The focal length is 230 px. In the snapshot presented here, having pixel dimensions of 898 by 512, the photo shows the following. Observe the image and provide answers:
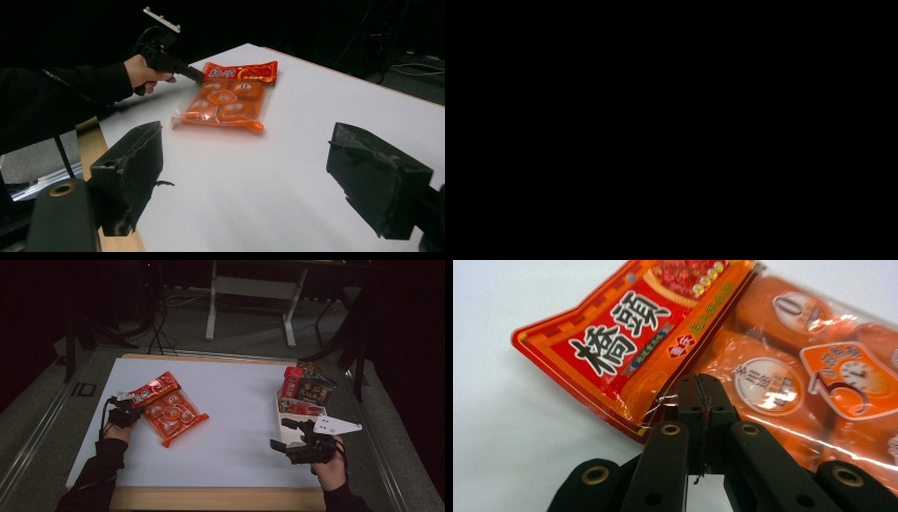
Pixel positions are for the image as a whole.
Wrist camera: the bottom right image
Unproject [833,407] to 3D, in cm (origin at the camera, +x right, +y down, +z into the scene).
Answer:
(8.0, 1.1, 11.5)

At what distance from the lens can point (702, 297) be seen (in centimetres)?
16.3

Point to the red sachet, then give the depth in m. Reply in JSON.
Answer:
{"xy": [626, 339], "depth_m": 0.141}

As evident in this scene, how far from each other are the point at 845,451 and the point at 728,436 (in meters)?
0.07

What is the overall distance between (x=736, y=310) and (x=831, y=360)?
64 millimetres

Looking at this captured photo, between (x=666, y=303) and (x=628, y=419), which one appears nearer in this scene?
(x=628, y=419)

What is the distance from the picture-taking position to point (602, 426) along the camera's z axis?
12.2cm

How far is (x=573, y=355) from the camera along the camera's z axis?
126 millimetres

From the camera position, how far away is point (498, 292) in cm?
16.2

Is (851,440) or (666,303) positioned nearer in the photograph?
(851,440)

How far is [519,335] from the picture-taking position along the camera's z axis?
0.12 meters

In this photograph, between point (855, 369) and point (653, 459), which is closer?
point (653, 459)

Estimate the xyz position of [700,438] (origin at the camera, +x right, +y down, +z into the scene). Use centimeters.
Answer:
(0.8, 1.7, 7.6)

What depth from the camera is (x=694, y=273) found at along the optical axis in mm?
173

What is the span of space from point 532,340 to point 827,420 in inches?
6.12

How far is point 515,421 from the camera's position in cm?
11.9

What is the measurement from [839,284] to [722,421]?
213 millimetres

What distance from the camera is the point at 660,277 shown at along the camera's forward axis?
168mm

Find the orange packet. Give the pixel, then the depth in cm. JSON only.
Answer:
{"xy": [777, 386], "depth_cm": 11.8}
